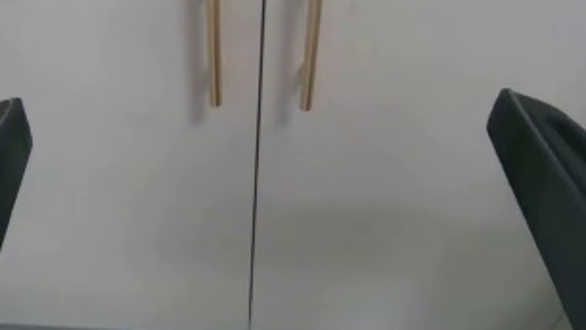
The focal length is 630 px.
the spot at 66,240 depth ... 0.730 m.
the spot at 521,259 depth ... 0.768 m.
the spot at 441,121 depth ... 0.611 m.
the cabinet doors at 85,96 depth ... 0.575 m.
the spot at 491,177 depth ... 0.666 m.
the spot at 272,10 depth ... 0.517 m.
